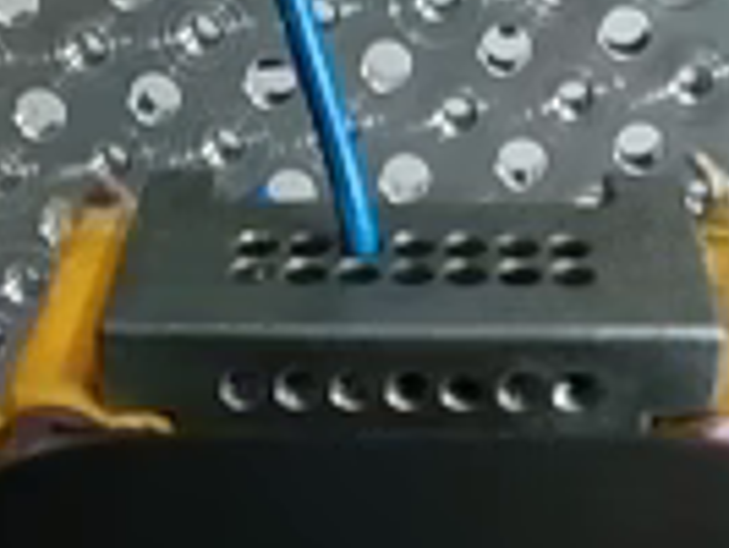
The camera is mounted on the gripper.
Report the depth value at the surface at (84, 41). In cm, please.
28.4 cm
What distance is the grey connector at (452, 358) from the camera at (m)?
0.112 m
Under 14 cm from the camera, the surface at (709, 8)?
no
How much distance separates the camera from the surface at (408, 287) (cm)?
11.7 cm
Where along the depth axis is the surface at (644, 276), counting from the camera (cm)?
11.7 cm
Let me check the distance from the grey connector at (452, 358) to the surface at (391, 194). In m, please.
0.189 m
